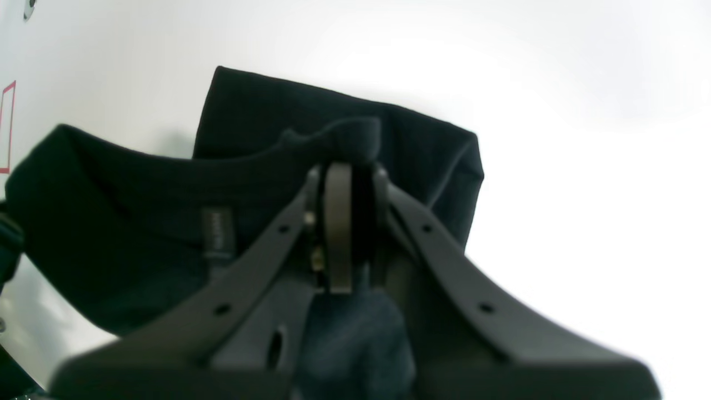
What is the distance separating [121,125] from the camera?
1.098 feet

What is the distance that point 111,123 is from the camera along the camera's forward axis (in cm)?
33.8
